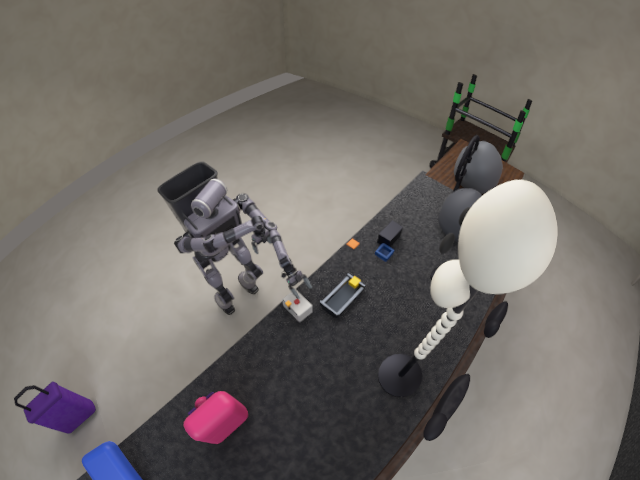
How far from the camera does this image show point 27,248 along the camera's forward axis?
122.36 inches

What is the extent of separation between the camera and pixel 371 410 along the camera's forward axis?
4.861ft

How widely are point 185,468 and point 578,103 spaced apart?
18.166 feet

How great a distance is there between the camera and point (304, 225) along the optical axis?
338.2 cm

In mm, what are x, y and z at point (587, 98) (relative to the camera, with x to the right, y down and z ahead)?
(3624, -1917, 2761)

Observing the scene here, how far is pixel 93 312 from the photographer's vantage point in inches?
102.23

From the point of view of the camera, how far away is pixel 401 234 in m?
2.28

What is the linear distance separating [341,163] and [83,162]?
4280 mm

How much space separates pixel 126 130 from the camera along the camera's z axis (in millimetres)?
4408

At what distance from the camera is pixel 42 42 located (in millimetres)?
2418

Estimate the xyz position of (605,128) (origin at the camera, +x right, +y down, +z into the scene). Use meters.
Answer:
(3.941, -1.539, 2.773)

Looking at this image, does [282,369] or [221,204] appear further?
[221,204]

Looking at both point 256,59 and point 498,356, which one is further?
point 256,59

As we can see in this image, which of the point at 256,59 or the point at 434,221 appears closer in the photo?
the point at 434,221

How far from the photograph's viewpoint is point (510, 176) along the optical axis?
281.9cm

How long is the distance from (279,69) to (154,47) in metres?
3.07

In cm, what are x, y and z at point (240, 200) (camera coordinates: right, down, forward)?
(-52.7, -26.2, 199.4)

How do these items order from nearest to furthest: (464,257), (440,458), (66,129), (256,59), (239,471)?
(464,257) → (239,471) → (440,458) → (66,129) → (256,59)

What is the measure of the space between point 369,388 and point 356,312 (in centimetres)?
48.6

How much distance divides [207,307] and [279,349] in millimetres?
1298

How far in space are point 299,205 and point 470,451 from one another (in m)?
3.07

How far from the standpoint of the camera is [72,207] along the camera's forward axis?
142.68 inches

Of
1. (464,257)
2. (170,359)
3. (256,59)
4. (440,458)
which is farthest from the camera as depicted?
(256,59)
